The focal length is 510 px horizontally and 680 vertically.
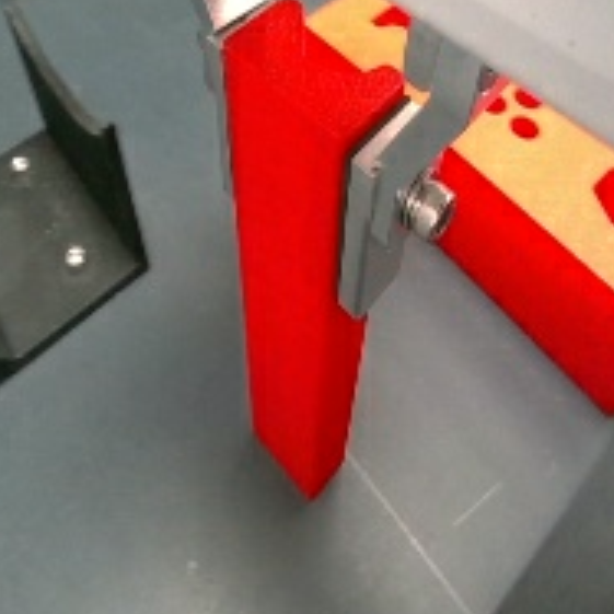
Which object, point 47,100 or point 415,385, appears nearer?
point 415,385

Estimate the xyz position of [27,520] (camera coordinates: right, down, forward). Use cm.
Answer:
(-12.3, 7.1, 21.7)

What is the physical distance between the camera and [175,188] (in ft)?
1.03

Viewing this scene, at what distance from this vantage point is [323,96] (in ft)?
0.40

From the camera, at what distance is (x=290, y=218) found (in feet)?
0.46

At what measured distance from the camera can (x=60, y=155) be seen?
0.32 meters

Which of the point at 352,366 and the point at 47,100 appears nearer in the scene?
the point at 352,366

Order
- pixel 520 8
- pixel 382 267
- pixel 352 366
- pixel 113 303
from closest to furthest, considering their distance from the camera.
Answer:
pixel 520 8 → pixel 382 267 → pixel 352 366 → pixel 113 303

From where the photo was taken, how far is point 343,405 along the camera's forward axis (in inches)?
7.92

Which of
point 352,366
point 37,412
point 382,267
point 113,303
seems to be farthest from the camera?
point 113,303

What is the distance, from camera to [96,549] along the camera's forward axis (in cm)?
21.2

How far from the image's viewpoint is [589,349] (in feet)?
0.80

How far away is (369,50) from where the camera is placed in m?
0.30

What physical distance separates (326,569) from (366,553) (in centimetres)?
1.8

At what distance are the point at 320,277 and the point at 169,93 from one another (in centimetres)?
26.1

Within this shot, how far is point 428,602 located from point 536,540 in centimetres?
5.3

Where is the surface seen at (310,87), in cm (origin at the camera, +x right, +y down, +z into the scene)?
(0.1, -3.9, 12.2)

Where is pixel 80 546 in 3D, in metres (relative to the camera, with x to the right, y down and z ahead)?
(-0.097, 0.077, 0.213)

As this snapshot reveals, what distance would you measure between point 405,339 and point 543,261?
70 mm

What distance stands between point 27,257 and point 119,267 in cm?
5.3

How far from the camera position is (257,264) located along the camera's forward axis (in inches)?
6.53

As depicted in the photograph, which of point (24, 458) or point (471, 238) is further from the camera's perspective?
point (471, 238)
